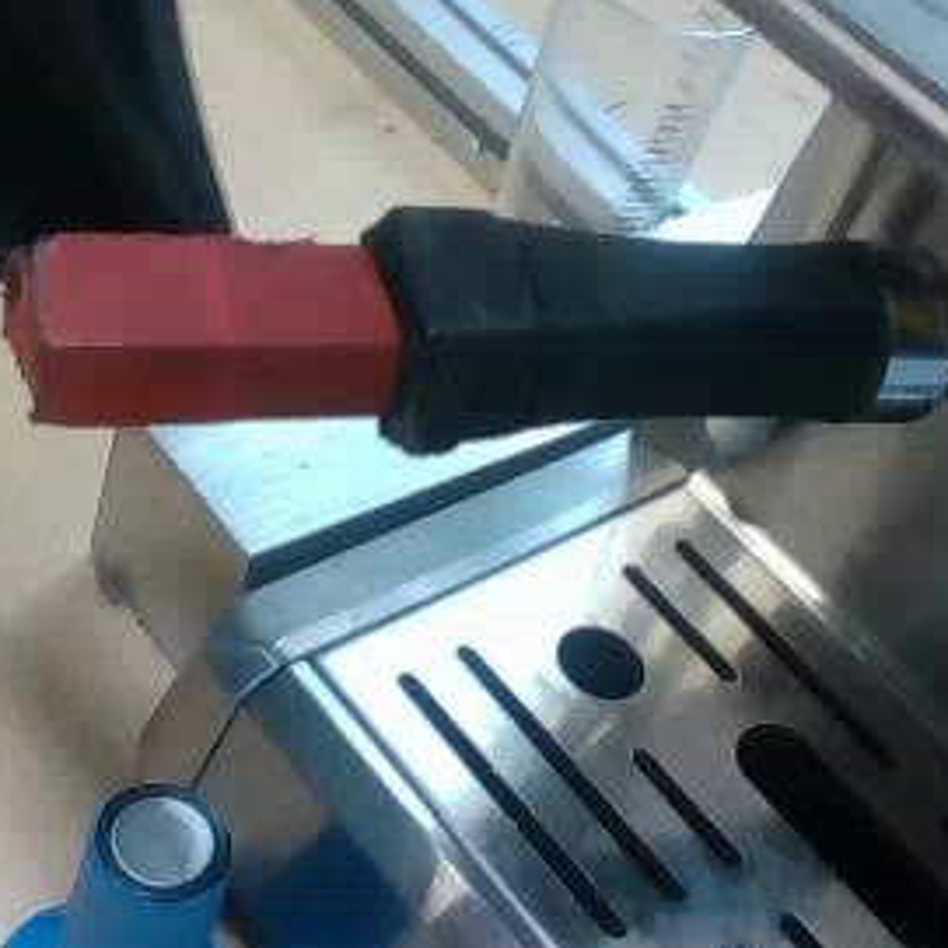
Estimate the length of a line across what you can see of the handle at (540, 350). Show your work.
Real span ≈ 2.7 cm
Edge pixels: (540, 225), (540, 428)
Span in pixels = 428 − 225 = 203 px
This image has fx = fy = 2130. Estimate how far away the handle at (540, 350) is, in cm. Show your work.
Depth = focal length × real span ÷ span in pixels = 2130 × 2.7 ÷ 203 = 28.3 cm
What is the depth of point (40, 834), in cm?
44.0
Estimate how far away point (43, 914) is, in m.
0.41
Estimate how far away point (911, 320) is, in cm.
29.1
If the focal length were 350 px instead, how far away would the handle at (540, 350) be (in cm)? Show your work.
Depth = focal length × real span ÷ span in pixels = 350 × 2.7 ÷ 203 = 4.7 cm
